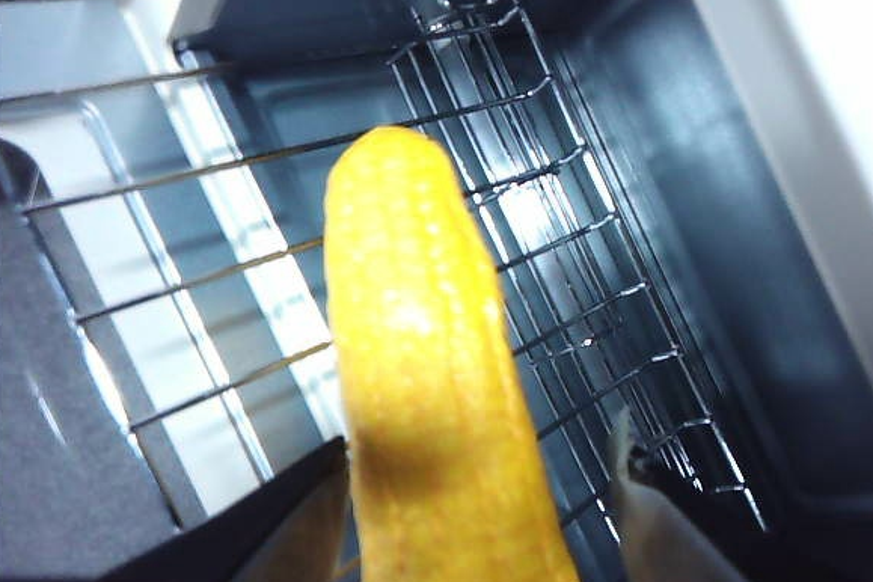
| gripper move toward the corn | left by 0.9 centimeters / up by 1.2 centimeters / back by 0.6 centimeters |
